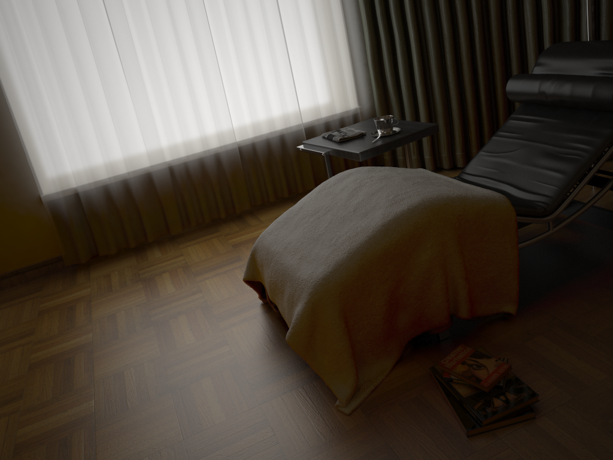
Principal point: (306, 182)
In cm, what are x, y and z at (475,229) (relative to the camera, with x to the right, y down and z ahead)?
(57, 16, 180)

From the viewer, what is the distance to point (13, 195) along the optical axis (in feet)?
9.82

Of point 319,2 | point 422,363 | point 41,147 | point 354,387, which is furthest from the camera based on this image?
point 319,2

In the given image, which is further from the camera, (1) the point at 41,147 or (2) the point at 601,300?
(1) the point at 41,147

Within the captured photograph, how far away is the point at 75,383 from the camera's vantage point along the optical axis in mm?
2040

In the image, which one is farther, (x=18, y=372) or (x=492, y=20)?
(x=492, y=20)

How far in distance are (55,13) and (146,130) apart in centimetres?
77

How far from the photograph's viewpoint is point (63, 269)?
3173 mm

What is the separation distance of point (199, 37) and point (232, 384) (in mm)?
2032

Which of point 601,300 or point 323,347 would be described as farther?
point 601,300

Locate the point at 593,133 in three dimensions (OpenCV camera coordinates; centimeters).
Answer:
(112, -19, 207)

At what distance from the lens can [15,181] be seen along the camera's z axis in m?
2.98

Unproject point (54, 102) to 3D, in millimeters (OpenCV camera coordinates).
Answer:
(-1378, -438, 2888)

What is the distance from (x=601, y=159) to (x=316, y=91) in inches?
73.8

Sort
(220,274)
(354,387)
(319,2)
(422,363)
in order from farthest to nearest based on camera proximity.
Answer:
(319,2) → (220,274) → (422,363) → (354,387)

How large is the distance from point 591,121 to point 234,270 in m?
1.76

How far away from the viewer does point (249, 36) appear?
321 centimetres

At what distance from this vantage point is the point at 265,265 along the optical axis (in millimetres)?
2009

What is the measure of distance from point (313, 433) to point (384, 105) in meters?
2.42

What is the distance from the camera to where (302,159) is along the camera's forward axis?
11.6 feet

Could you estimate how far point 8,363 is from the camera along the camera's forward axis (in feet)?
7.48

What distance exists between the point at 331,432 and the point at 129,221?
2039mm

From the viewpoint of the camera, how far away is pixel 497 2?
10.2 ft
